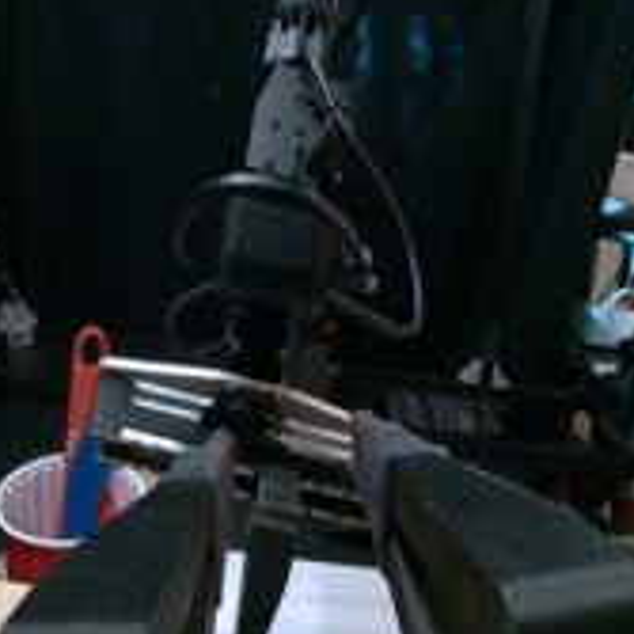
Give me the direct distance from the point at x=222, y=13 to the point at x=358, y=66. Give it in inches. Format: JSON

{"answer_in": 7.3}

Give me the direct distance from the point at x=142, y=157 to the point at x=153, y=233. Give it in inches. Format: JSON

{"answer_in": 3.1}

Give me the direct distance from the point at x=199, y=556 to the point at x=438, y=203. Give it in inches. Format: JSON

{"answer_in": 28.9}

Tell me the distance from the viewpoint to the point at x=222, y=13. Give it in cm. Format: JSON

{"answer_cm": 77.4}

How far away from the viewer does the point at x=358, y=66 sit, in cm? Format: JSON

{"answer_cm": 77.3}

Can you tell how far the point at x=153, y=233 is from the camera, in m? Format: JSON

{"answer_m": 0.835}

